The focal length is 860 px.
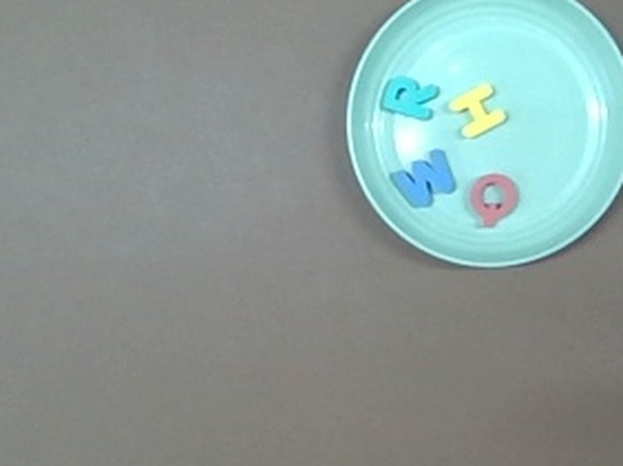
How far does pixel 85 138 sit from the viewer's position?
66.5 cm

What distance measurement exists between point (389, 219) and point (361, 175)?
3.7 cm

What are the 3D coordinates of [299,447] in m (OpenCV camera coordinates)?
(-0.008, 0.163, 0.644)

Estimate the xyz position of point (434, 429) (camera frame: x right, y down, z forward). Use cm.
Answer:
(9.2, 14.7, 62.7)

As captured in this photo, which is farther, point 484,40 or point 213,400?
point 213,400

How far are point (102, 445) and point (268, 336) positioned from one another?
15.6 cm

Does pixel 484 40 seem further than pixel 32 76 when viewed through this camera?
No

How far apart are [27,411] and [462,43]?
430 millimetres

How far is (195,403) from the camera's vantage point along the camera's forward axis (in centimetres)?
65.7

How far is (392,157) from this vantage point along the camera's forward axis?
0.618 metres

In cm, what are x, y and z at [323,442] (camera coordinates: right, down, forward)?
(1.0, 15.9, 64.1)

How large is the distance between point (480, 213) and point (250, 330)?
19.2 centimetres

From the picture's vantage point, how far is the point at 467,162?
612mm

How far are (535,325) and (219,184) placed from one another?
255mm

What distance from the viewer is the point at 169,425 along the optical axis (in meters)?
0.661

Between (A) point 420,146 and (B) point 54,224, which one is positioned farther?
(B) point 54,224

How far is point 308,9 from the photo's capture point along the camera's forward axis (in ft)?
2.083

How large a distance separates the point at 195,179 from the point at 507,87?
0.778 ft

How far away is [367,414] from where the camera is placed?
63.5 cm

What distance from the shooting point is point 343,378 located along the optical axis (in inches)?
25.09

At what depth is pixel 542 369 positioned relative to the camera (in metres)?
0.612
